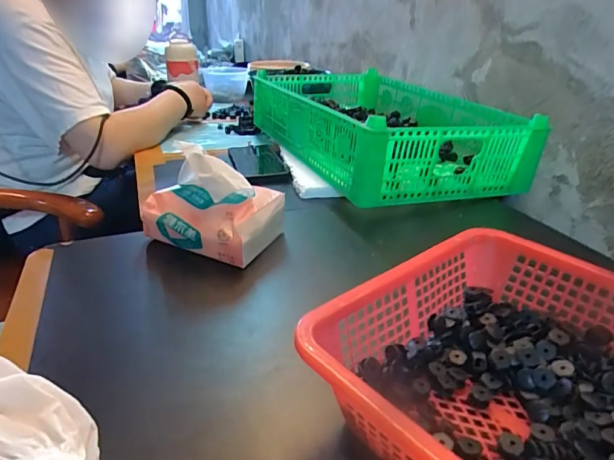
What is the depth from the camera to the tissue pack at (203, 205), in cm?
47.1
